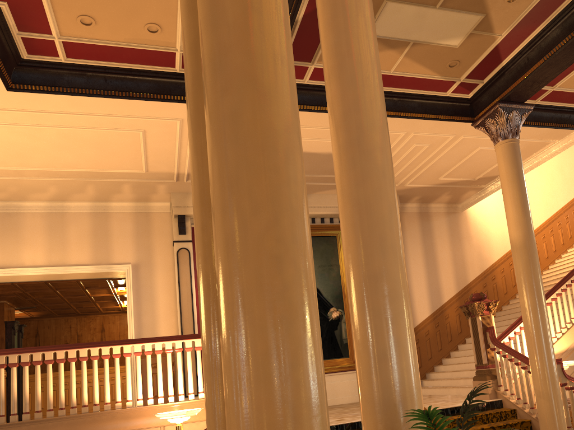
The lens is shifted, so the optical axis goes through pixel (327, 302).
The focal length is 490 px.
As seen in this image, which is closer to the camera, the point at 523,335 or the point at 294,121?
the point at 294,121

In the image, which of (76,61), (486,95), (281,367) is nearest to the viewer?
(281,367)

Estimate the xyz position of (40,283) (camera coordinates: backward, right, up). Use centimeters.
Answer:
(-1027, -602, 38)

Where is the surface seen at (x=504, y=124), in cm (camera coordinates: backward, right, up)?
(-727, 263, 265)

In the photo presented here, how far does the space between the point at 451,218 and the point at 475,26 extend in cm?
733

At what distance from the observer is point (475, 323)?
8.17 metres

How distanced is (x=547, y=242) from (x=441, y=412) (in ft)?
28.0

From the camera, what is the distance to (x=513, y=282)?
520 inches

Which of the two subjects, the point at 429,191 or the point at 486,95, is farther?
the point at 429,191

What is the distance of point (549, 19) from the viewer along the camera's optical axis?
592 cm

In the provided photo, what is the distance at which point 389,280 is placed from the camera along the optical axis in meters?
2.65

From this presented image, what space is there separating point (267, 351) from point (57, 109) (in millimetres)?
6995

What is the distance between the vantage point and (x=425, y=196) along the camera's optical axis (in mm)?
12169

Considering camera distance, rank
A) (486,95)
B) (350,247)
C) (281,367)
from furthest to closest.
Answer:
1. (486,95)
2. (350,247)
3. (281,367)

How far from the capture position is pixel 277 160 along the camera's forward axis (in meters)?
1.66

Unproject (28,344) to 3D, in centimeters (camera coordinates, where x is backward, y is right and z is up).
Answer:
(-1411, -858, -124)

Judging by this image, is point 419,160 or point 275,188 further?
point 419,160

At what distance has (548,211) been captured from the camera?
14052 millimetres

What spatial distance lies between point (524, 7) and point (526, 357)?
15.1 ft

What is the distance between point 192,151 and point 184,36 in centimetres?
67

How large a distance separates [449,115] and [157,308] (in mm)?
6761

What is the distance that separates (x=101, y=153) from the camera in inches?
323

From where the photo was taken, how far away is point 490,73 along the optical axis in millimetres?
6950
